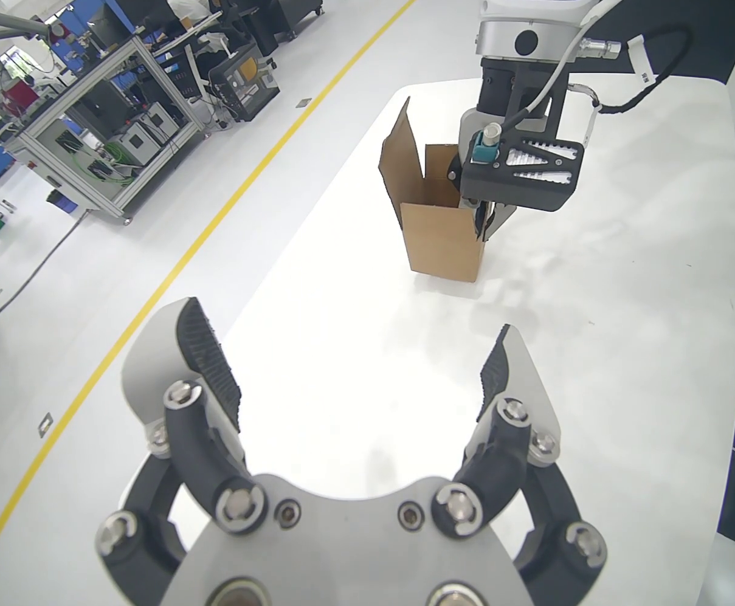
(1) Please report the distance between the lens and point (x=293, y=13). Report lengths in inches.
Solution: Roughly 127.7 in.
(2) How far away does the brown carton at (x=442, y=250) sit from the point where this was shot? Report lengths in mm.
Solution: Roughly 336 mm.
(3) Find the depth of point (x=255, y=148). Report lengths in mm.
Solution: Roughly 2218 mm.
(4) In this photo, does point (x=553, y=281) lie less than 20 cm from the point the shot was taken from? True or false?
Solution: False.
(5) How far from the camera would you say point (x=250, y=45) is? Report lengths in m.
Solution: Roughly 2.431 m.
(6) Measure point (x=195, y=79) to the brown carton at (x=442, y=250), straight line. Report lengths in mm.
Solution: Roughly 3168 mm.
